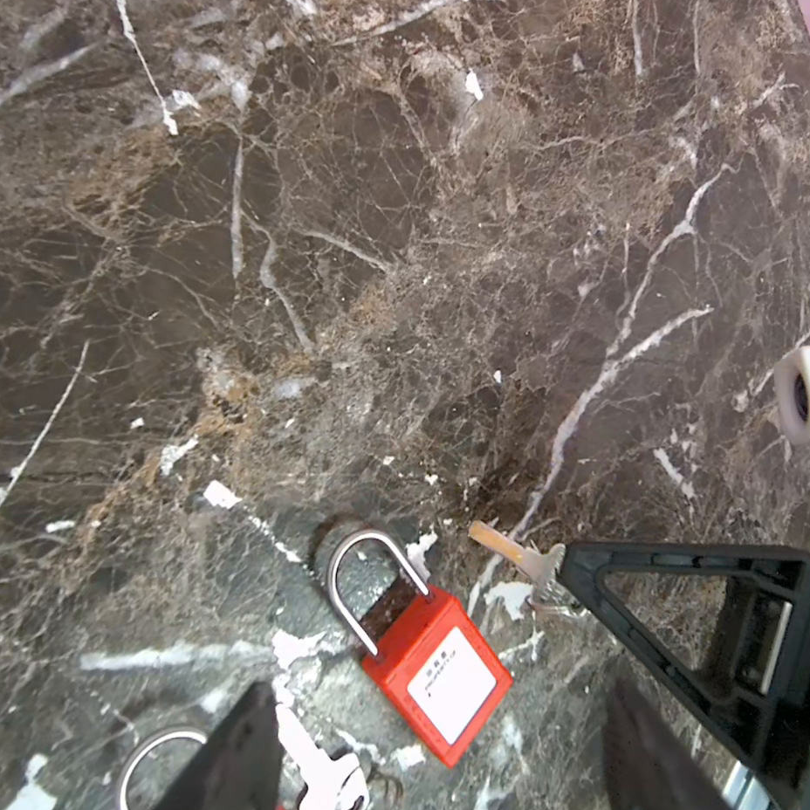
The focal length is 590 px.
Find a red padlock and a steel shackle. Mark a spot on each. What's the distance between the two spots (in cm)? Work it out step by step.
Red padlock: at (434, 665), depth ≈ 21.2 cm
Steel shackle: at (364, 534), depth ≈ 21.1 cm
Difference in the image plane ≈ 5.1 cm
Depth difference = 21.2 − 21.1 = 0.1 cm
Total distance = √(difference in the image plane² + depth difference²) = √(5.1² + 0.1²) = 5.1 cm
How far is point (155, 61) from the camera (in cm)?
19.2
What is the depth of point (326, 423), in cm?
21.6
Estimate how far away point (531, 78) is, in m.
0.274
